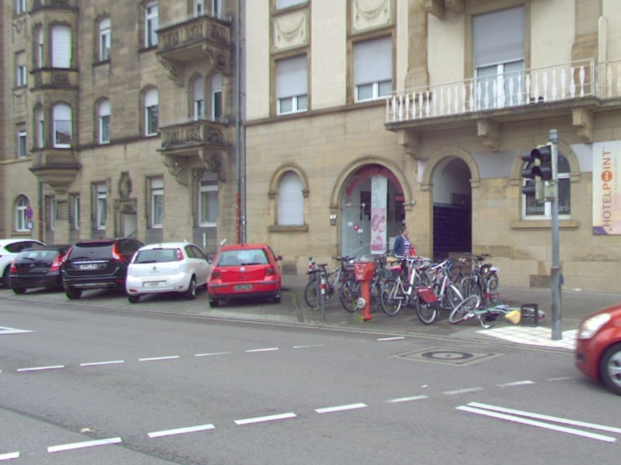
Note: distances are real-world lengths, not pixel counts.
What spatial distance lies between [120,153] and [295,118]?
1051cm

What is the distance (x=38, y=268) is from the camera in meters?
20.9

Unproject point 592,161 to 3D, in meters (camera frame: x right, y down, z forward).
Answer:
(6.87, -1.69, 14.54)

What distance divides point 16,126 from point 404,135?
2526 centimetres

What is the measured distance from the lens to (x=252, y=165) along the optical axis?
906 inches

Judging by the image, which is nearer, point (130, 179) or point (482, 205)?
point (482, 205)

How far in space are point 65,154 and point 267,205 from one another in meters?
13.2

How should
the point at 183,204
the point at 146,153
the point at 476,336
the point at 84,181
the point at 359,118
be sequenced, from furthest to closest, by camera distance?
the point at 84,181, the point at 146,153, the point at 183,204, the point at 359,118, the point at 476,336

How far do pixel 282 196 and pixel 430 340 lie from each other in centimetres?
1305

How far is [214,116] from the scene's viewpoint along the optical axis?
82.3 ft

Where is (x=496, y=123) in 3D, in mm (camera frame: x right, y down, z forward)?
(4924, -2806, 16201)

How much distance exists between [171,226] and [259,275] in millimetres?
12123

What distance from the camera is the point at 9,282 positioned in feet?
68.2

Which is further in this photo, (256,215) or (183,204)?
(183,204)

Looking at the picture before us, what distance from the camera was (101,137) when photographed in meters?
30.5

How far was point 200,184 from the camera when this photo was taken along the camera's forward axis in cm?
2542

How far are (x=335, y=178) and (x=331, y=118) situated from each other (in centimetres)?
190

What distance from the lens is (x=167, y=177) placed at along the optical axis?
26499 mm

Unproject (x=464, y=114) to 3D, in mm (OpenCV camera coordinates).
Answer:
(4085, -3051, 16305)

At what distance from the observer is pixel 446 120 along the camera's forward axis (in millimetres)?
16462

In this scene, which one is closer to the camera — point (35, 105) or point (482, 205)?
point (482, 205)

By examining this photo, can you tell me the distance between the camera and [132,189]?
97.1 ft

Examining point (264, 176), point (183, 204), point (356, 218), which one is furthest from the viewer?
point (183, 204)
